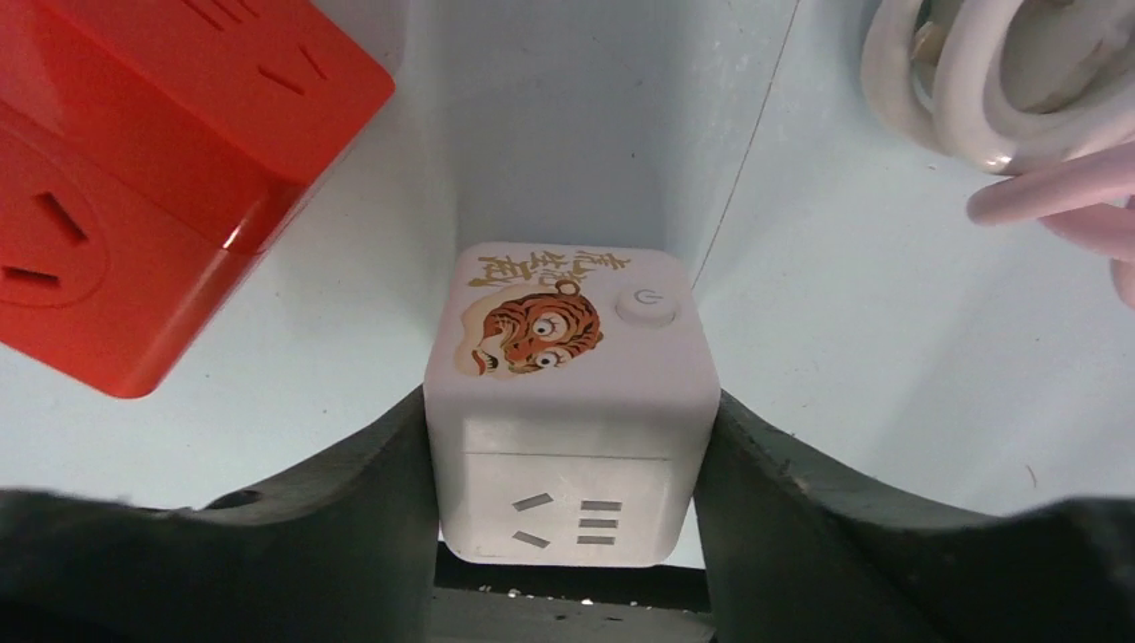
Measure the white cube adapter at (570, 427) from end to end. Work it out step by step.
Real size ≈ 7.3 cm
Edges: (566, 564), (576, 247)
Size in pixels = √((576 - 566)² + (564 - 247)²) = 317 px
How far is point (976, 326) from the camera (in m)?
0.167
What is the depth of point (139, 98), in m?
0.073
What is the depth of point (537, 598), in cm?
24.5
